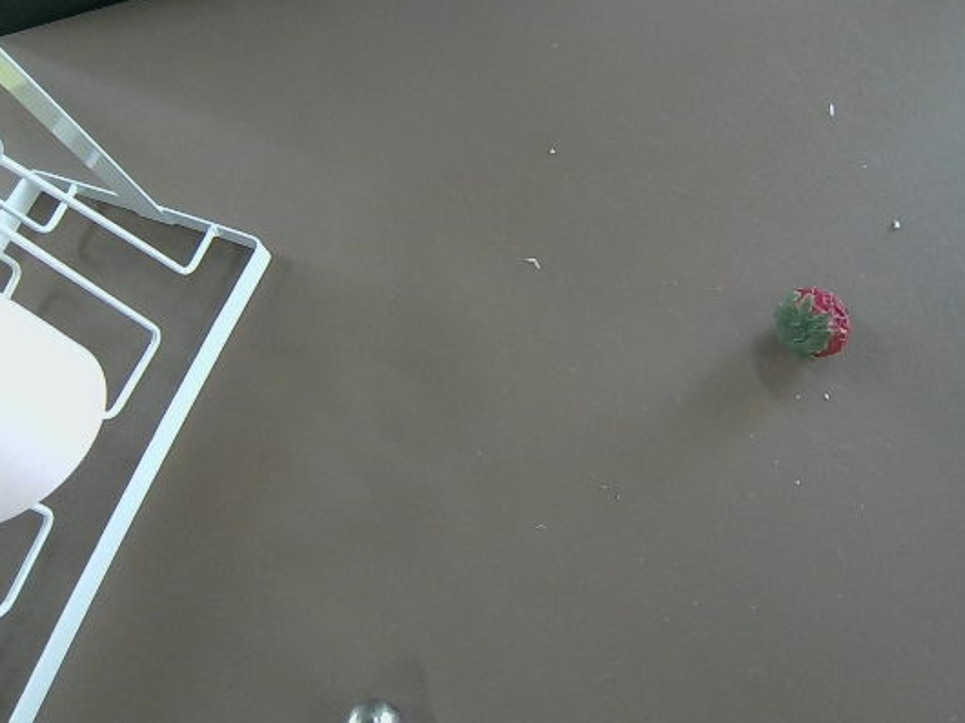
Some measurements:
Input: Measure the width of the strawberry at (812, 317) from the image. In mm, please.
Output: around 31 millimetres
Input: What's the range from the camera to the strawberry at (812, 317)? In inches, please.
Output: around 14.3 inches
